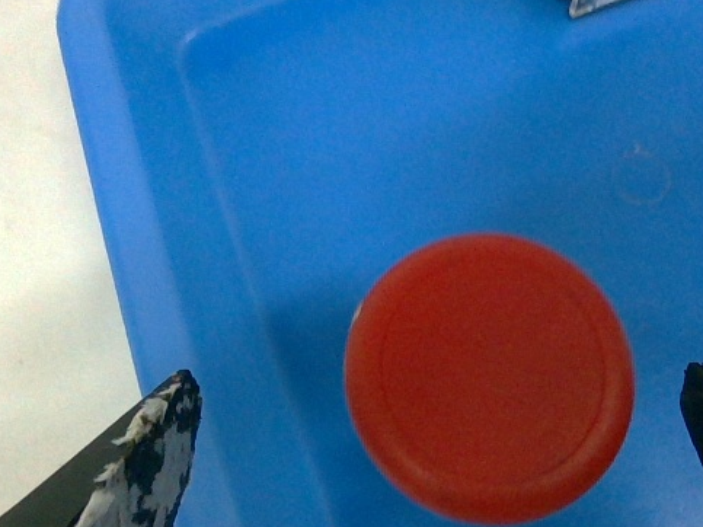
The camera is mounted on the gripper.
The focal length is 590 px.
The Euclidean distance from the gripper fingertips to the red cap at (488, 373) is 0.9 inches.
